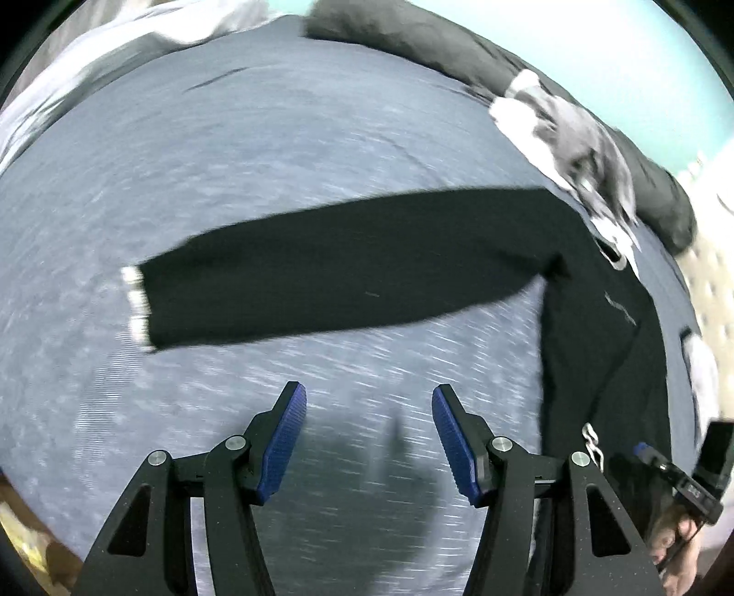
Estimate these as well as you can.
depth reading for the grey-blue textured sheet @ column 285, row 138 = 26.2 cm
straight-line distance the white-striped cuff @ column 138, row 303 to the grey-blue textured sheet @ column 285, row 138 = 23.1 cm
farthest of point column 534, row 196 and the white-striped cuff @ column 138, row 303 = point column 534, row 196
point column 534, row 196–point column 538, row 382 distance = 27.0 cm
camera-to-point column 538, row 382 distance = 23.2 cm
